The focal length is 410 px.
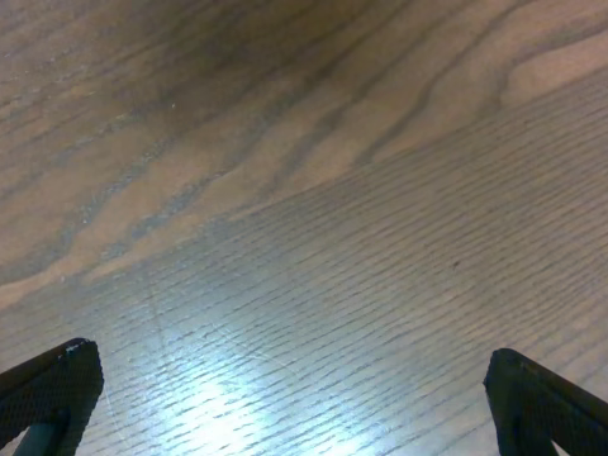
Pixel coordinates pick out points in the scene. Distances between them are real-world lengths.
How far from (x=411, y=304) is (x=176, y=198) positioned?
0.13m

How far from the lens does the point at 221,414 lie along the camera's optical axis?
209 millimetres

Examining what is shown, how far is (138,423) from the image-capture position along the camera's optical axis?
206 mm

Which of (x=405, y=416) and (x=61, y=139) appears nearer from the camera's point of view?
(x=61, y=139)

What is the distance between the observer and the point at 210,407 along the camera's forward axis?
0.21 m

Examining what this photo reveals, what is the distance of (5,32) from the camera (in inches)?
7.12

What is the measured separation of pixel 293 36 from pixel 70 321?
0.17 metres

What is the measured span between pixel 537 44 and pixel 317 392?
0.20 meters

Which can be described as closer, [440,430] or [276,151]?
[276,151]

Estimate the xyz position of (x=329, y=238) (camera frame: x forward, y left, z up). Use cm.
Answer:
(20.3, -1.3, -0.5)

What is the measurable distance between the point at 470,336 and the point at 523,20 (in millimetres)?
158

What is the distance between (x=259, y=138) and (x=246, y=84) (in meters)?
0.03

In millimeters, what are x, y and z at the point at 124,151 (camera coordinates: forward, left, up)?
(191, 85, 36)

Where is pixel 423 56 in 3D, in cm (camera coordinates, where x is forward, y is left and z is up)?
(19.7, -5.7, 8.2)

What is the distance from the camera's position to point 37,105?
185 mm

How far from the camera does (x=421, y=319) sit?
8.34 inches

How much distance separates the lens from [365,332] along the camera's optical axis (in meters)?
0.21

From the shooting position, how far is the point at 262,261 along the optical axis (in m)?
0.20

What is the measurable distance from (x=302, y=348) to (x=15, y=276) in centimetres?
14.5

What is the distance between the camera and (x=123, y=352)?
20.2 centimetres

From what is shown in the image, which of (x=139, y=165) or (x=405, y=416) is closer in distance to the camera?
(x=139, y=165)
